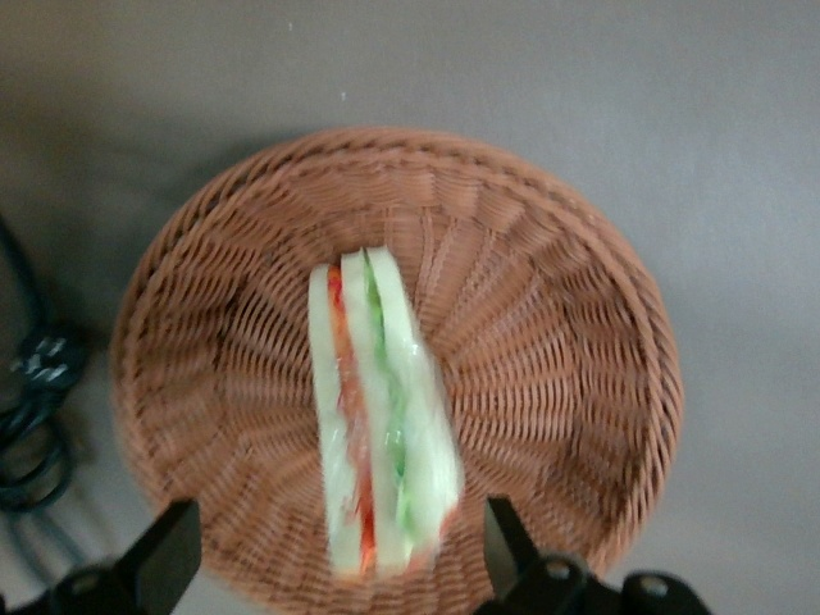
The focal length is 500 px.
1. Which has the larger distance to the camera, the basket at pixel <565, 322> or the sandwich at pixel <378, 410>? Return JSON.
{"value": "basket"}
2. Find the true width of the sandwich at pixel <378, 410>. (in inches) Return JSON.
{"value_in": 2.2}
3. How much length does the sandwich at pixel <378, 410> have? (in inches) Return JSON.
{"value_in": 5.8}
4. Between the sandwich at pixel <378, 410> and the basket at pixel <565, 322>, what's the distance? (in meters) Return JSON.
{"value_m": 0.129}
